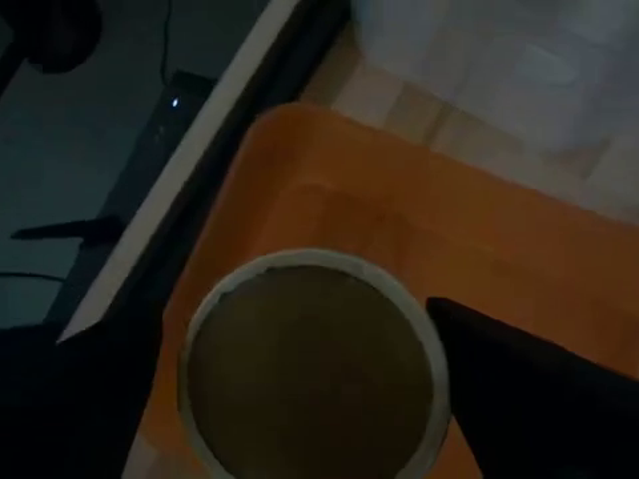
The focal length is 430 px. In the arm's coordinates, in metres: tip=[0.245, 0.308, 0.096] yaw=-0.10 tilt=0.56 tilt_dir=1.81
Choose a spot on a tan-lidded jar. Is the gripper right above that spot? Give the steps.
Tan-lidded jar: at (305, 366)
Going straight down, the gripper lands at: (298, 318)
Error right in the image ~ 0.004 m
Error up in the image ~ -0.010 m
Image right, in the arm's axes = (cos(yaw), sin(yaw)) = (cos(-0.10), sin(-0.10)) = (0.995, -0.100)
Image up, in the arm's axes = (-sin(yaw), cos(yaw)) = (0.100, 0.995)
Move = error right * image right + error up * image up = 0.004 * (0.995, -0.100) + (-0.010) * (0.100, 0.995) = (0.003, -0.010) m
New position = tip + move = (0.245, 0.308) + (0.003, -0.010) = (0.248, 0.298) m
Distance to move = sqrt(0.003**2 + (-0.010)**2) = 0.010 m
Lined up (within 0.02 m)? 0.010 < 0.02, so yes
